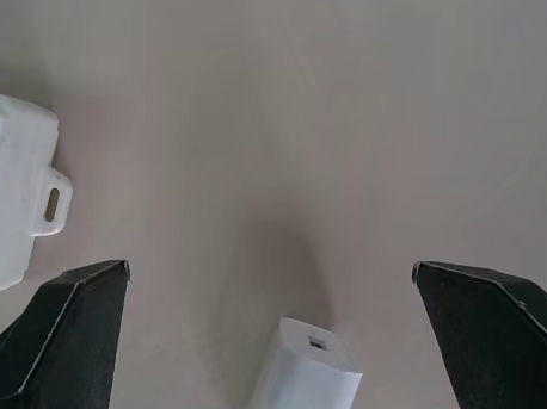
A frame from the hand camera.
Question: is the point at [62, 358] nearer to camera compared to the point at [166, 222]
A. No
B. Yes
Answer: B. Yes

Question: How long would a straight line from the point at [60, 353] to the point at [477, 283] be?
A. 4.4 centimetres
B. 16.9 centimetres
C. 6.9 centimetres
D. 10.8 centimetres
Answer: C. 6.9 centimetres

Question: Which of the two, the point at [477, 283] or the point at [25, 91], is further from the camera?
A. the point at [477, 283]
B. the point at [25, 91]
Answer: B. the point at [25, 91]

